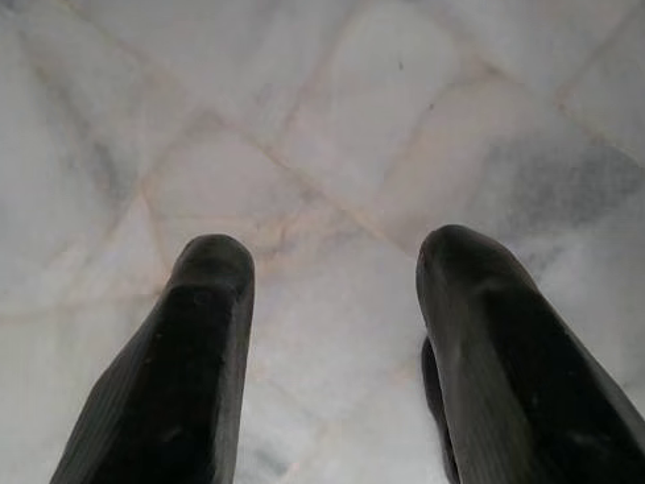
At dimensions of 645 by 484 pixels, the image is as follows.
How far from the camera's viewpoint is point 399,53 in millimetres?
659

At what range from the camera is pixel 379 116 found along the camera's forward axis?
65.9 centimetres

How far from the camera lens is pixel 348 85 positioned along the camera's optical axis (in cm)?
66.4

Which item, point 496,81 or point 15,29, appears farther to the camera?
point 15,29

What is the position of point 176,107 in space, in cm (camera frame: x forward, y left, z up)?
(69.0, 19.1, 17.6)

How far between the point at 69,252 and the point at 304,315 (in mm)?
323

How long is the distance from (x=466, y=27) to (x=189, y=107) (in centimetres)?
36.0

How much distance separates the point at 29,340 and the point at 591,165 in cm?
73.8

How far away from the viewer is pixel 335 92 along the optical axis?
666mm

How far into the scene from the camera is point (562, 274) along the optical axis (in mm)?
631

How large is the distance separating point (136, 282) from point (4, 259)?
0.196 m

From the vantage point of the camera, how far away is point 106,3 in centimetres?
73.0

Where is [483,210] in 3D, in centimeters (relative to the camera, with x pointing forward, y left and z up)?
(64.3, -19.0, 3.8)

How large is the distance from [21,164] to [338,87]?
1.461 ft

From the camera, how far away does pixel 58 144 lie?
2.332 feet

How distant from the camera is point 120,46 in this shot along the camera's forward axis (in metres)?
0.713

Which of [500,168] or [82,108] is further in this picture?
[82,108]

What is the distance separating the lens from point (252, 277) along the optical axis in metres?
0.096

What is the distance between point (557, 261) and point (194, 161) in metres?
0.457

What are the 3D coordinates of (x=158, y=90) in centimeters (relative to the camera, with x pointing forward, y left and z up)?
(69.5, 21.6, 20.0)

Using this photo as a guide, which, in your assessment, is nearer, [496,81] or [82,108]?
[496,81]
